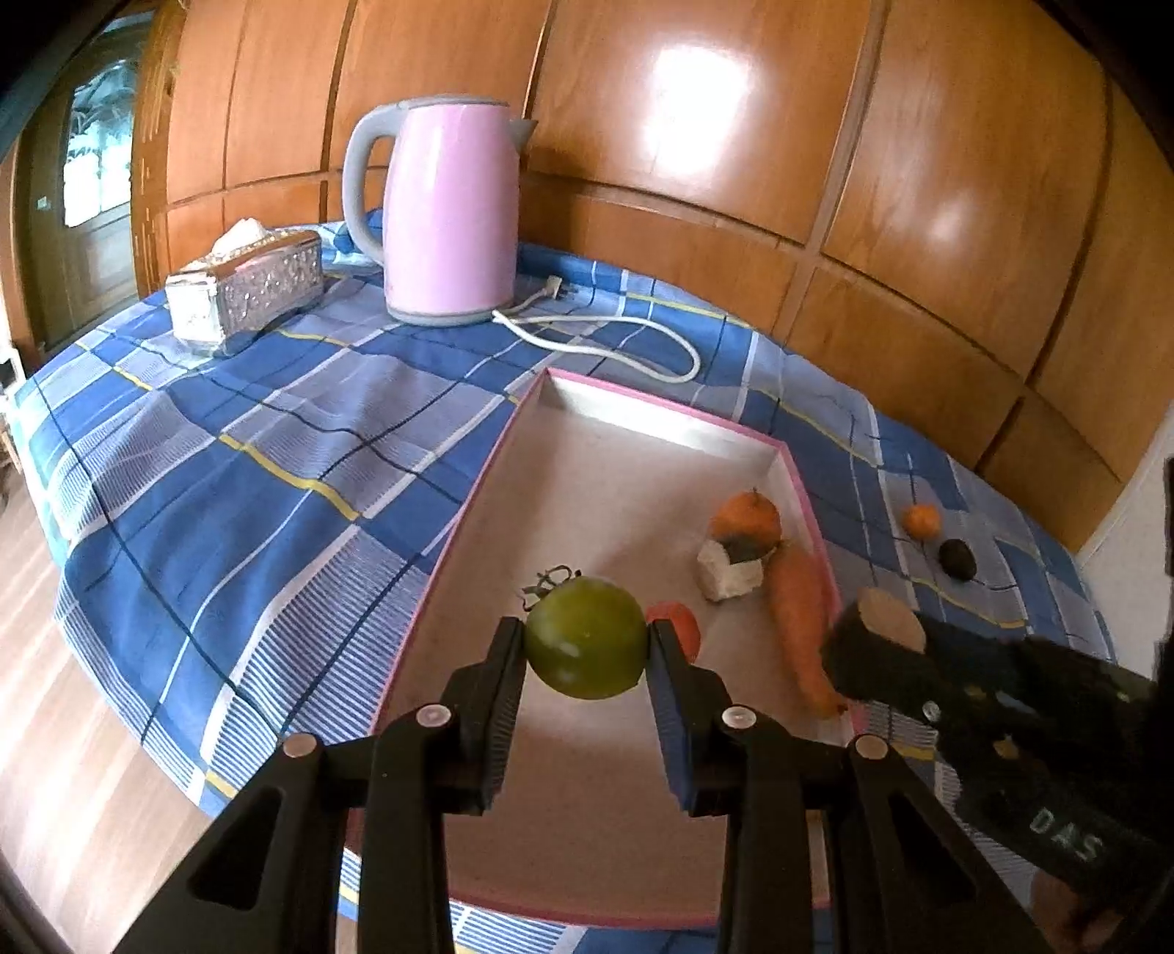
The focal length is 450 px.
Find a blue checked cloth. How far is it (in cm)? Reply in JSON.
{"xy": [257, 456], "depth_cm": 23.3}
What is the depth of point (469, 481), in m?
0.251
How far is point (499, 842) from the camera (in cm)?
12.0
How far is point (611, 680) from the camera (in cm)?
10.7
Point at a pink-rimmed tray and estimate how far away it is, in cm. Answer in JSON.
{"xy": [639, 412], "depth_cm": 30.9}
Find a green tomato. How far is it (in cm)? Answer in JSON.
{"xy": [580, 654], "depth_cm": 10.4}
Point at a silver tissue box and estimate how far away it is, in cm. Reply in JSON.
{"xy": [246, 290], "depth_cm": 31.5}
